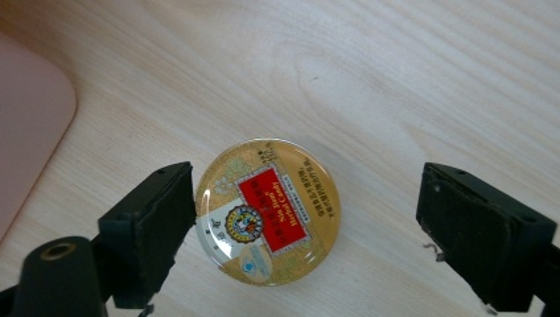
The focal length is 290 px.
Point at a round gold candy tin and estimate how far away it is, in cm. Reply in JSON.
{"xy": [267, 201], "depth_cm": 13.4}
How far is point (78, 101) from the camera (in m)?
0.16
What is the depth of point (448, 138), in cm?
15.7
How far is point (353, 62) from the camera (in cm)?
15.6
